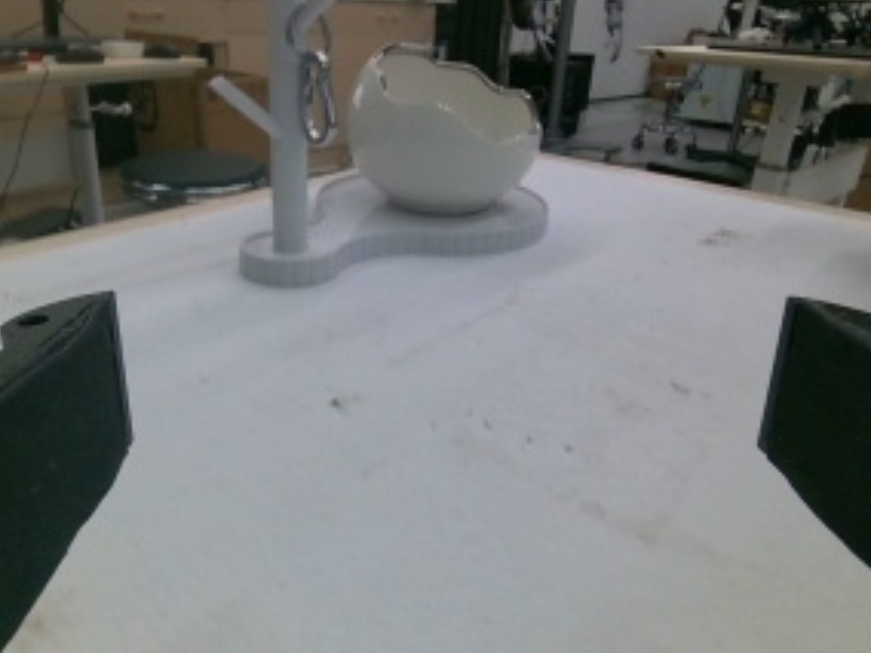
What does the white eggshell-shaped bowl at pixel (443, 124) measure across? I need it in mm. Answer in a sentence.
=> The width across the white eggshell-shaped bowl at pixel (443, 124) works out to 118 mm.
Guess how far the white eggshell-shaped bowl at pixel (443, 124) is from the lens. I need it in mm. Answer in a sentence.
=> Measured from the camera, the white eggshell-shaped bowl at pixel (443, 124) is 404 mm away.
